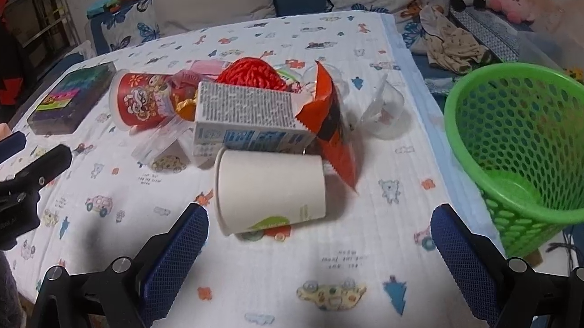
The real width of the paper cup is roughly 0.08 m.
Measured from the camera, the milk carton is 0.21 m away.
The green basket appears at a camera distance of 0.38 m.
